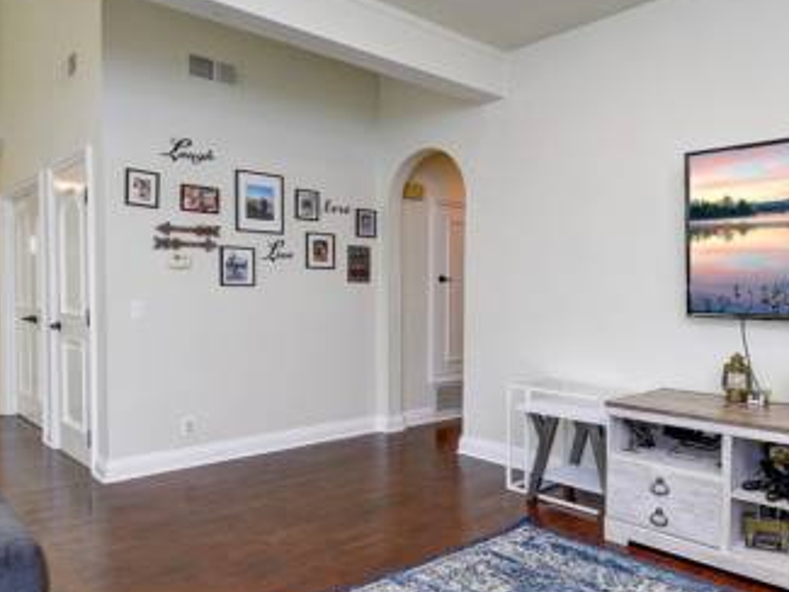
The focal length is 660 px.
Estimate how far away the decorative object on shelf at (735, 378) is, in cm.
316.2
